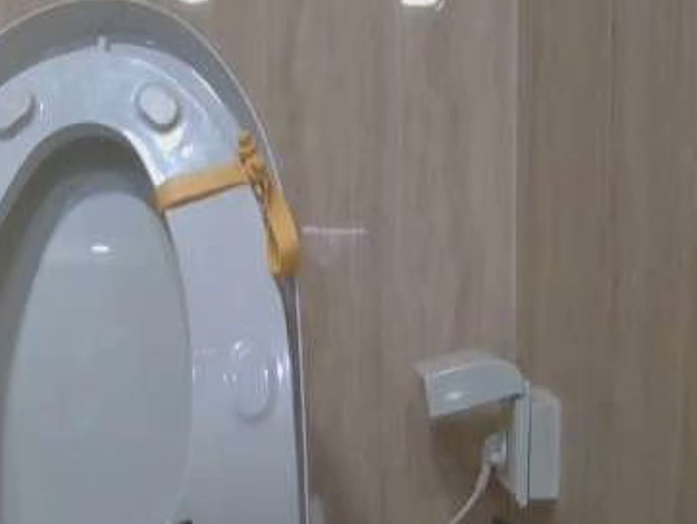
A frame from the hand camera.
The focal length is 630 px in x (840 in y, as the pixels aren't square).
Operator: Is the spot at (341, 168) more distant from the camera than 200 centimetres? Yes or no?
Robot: no
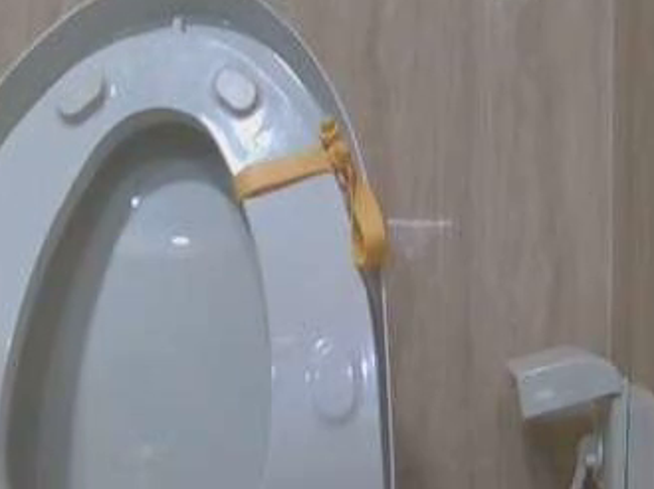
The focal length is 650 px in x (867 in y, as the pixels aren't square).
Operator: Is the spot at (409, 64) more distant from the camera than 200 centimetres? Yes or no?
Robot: no
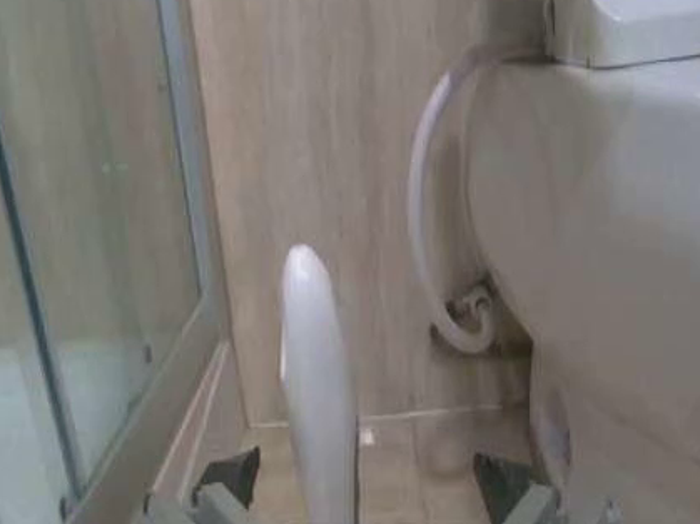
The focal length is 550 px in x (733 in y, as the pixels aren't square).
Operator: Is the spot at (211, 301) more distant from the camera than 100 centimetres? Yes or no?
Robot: no
